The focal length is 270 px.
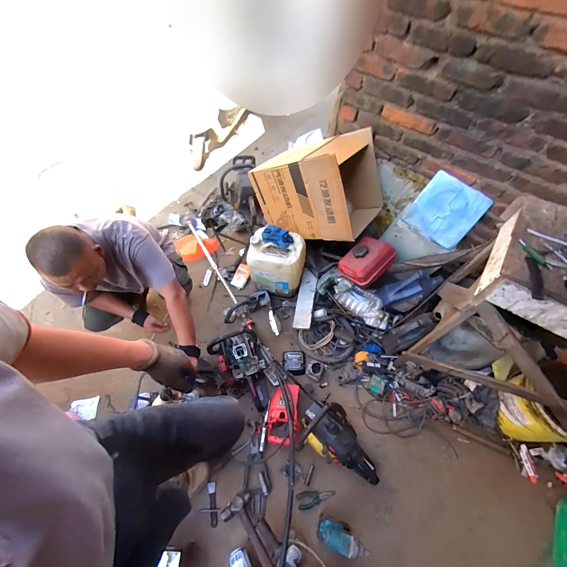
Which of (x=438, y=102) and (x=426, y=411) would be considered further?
(x=426, y=411)

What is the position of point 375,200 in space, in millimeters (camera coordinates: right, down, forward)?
(462, -414, 1369)

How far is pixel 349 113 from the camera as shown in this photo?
123.0 cm

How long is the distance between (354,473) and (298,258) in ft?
3.166

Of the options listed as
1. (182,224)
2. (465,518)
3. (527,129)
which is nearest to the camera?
(527,129)

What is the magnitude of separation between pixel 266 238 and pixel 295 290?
352 mm

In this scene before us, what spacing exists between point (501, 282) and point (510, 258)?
0.259ft

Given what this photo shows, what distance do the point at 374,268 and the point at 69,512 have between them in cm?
122.5

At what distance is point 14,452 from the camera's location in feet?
0.728

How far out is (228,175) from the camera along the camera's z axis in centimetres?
163.1

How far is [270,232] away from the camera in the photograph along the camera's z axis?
135.4 cm

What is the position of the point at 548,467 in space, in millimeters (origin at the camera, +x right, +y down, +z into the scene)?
(1141, 791, 1177)

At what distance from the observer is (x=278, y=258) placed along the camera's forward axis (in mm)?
1337

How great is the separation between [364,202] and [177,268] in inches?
40.63

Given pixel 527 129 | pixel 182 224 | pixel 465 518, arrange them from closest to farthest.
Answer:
pixel 527 129, pixel 465 518, pixel 182 224

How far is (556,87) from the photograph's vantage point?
2.707 feet

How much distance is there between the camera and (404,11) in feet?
2.910

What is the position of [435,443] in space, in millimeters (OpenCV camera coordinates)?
(673, 709, 1211)

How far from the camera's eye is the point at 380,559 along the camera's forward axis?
104.7 cm

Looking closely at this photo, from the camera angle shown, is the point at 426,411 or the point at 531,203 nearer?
the point at 531,203

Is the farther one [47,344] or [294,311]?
[294,311]

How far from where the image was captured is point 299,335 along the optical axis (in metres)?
1.481

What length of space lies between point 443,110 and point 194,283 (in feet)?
5.529
